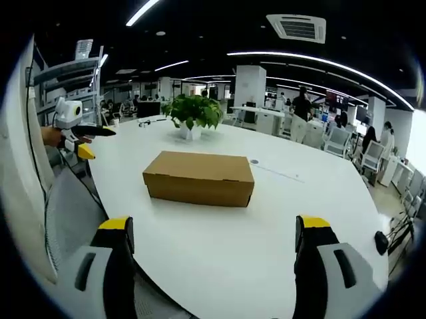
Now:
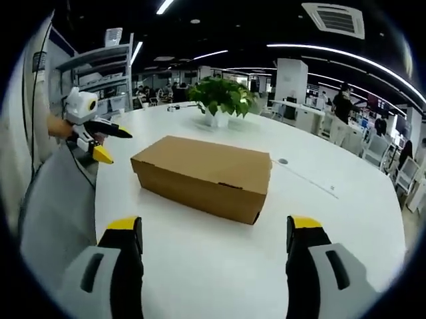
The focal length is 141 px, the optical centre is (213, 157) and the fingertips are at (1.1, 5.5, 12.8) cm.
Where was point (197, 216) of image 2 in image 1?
[201, 210]
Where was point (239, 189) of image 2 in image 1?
[236, 182]
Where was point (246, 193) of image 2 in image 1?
[241, 184]
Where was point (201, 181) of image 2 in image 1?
[209, 181]
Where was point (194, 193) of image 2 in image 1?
[202, 191]
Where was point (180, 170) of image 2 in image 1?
[189, 175]
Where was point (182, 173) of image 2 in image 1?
[192, 177]
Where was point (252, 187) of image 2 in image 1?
[244, 179]
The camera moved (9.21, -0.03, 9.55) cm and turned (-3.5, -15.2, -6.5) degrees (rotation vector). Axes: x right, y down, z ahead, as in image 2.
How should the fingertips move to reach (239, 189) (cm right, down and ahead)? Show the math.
Match in image 1: (236, 182)
Lens distortion: small
With the camera's turn undone = (236, 182) rotated by (3.5, 15.2, 6.5) degrees = (274, 180)
Shift in x = 274 - 239 = 35 px
Pixels from centre = 274 - 213 = 61 px
Depth = (focal length * move right - pixels from centre * move ahead) / shift = (141 * 9.21 - 61 * 9.55) / 35 = (1298.61 - 582.55) / 35 = 716.06 / 35 = 20.5 cm
Right of the camera ≈ 3.8 cm
Down from the camera ≈ 4.9 cm
From the fingertips = (right, down, depth) - fingertips = (3.8, 4.9, 20.5) - (1.1, 5.5, 12.8) = (2.7, -0.6, 7.7) cm
Would closing now pinch that exact spot? no
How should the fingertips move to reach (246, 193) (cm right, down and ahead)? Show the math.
Match in image 1: (241, 184)
Lens distortion: small
With the camera's turn undone = (241, 184) rotated by (3.5, 15.2, 6.5) degrees = (279, 183)
Shift in x = 279 - 246 = 33 px
Pixels from centre = 279 - 213 = 66 px
Depth = (focal length * move right - pixels from centre * move ahead) / shift = (141 * 9.21 - 66 * 9.55) / 33 = (1298.61 - 630.3) / 33 = 668.31 / 33 = 20.3 cm
Right of the camera ≈ 4.9 cm
Down from the camera ≈ 5.5 cm
From the fingertips = (right, down, depth) - fingertips = (4.9, 5.5, 20.3) - (1.1, 5.5, 12.8) = (3.8, 0.0, 7.5) cm
Would closing now pinch that exact spot? no
